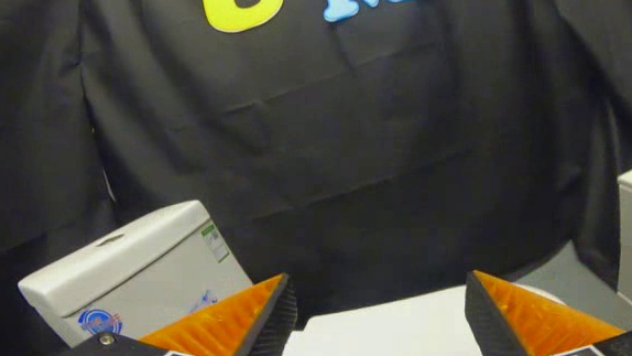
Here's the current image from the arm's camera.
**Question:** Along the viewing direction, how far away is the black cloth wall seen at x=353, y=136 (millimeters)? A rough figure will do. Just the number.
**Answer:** 1027

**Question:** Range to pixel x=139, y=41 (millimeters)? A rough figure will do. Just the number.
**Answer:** 1104

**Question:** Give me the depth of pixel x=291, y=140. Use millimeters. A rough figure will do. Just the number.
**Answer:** 1056

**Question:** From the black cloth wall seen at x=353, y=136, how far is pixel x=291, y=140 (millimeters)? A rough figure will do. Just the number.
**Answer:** 185

